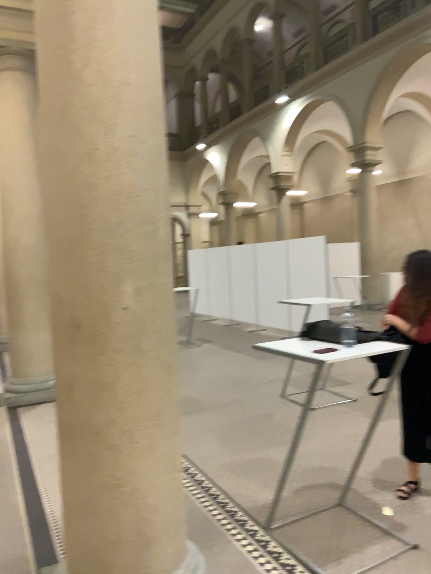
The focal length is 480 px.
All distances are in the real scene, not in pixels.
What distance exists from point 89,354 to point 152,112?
977 millimetres

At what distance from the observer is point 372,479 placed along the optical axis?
3301 mm

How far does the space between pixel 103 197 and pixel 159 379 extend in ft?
2.47

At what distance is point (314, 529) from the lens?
2.73 meters

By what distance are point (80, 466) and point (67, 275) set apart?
754 millimetres

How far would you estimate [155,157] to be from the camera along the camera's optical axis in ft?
6.05

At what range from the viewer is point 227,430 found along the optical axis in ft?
14.4

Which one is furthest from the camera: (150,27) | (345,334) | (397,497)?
(397,497)

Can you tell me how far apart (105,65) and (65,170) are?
433 mm

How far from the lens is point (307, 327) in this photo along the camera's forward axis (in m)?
2.91

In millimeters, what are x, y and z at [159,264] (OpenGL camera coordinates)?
(-216, 63, -1879)

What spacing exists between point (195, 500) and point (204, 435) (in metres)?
1.24

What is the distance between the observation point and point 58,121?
1.86 meters

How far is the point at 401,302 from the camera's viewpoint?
302 centimetres

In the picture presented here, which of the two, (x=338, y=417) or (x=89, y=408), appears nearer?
(x=89, y=408)

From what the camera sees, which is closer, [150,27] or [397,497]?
[150,27]

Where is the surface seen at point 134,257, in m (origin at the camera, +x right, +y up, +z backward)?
(-0.31, 0.09, -1.87)

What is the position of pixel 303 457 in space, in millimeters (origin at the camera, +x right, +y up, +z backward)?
(687, -1372, -3717)

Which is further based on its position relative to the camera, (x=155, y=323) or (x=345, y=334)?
(x=345, y=334)

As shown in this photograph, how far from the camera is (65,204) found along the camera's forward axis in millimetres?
1868

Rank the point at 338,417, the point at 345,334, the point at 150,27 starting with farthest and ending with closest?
the point at 338,417
the point at 345,334
the point at 150,27

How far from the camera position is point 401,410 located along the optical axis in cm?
312

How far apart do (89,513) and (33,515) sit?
1.39 m
